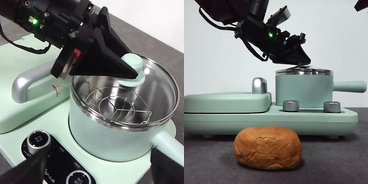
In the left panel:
* **the steamer at (104,138) forward distance from tips along the gripper's axis:** 6.0 inches
* **the steamer at (104,138) sideways distance from gripper:** Right by 0.3 inches
